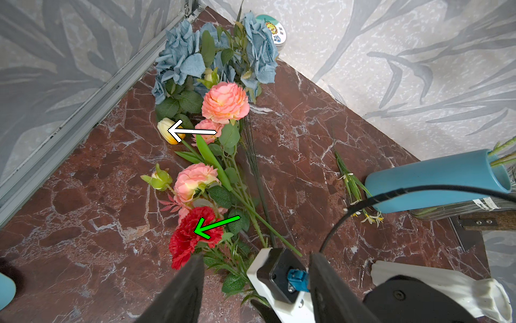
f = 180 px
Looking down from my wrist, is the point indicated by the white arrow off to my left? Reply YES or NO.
YES

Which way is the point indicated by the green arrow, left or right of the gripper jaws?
That's left.

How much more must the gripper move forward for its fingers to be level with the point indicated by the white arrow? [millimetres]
About 224 mm, forward only.

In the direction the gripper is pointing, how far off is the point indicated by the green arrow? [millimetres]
100 mm in the pointing direction.

